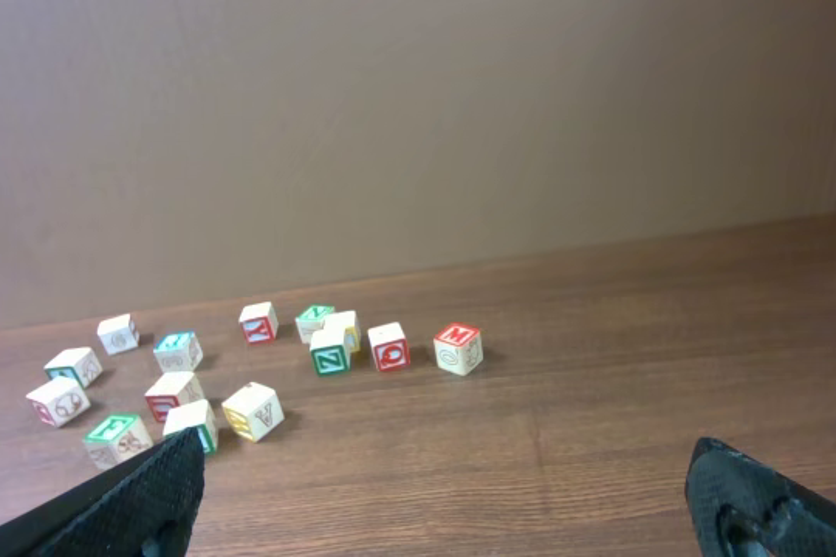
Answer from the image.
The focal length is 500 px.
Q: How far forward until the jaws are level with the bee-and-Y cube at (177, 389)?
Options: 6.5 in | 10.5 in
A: 10.5 in
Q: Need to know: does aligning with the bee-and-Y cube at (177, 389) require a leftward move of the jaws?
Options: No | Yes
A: Yes
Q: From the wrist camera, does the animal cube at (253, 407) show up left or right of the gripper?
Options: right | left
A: left
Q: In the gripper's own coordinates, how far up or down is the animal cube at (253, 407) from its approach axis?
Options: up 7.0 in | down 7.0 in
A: down 7.0 in
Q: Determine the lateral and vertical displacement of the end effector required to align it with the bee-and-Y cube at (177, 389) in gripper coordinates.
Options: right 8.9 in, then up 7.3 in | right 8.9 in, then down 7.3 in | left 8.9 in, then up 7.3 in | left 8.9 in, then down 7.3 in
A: left 8.9 in, then down 7.3 in
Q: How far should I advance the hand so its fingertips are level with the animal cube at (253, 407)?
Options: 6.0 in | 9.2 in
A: 9.2 in
